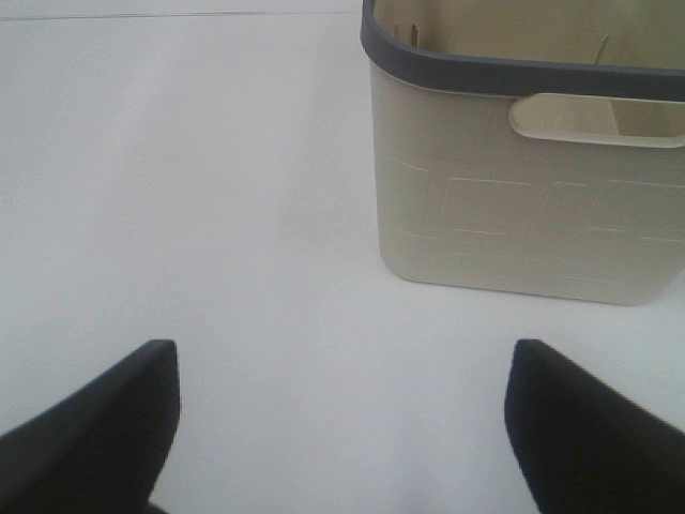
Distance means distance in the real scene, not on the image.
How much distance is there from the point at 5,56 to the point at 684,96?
669 mm

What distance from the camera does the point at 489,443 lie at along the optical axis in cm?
33.9

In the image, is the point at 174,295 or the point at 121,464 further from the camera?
the point at 174,295

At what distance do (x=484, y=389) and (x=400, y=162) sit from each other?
0.166 meters

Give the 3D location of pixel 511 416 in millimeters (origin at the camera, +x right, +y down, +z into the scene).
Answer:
(37, 39, 119)

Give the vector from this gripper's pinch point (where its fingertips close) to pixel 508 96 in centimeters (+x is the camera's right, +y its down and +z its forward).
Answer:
(7.7, -9.7, 13.0)

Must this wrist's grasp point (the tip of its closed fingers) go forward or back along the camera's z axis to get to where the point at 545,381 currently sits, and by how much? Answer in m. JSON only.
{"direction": "back", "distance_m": 0.019}

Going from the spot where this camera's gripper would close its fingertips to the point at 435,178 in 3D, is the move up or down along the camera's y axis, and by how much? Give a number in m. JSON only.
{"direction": "up", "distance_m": 0.066}

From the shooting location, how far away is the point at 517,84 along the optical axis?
9.63 inches

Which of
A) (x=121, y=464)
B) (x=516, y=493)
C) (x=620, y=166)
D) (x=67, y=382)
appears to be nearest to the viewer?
(x=121, y=464)

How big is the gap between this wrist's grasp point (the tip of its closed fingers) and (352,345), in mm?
266

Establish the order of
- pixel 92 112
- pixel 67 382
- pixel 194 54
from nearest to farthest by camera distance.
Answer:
pixel 67 382, pixel 92 112, pixel 194 54

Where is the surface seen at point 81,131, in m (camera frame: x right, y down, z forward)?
(-0.256, -0.106, 0.531)

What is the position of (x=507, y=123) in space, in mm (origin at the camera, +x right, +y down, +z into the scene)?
(82, -57, 266)

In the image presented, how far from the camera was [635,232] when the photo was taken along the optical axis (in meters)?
0.325

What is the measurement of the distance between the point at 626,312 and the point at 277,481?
27.3 centimetres

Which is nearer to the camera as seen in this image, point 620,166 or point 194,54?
point 620,166

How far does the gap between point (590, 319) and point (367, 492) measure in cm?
20.2

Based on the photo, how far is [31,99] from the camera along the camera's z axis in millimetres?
565

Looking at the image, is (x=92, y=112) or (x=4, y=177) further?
(x=92, y=112)

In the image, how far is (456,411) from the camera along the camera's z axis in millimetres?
352

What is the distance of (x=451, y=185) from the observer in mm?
312

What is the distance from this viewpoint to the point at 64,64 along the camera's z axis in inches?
23.73

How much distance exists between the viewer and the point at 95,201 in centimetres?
47.3

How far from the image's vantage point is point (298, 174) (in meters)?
0.491

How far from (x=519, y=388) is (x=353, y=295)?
297 mm

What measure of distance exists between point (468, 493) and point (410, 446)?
0.042m
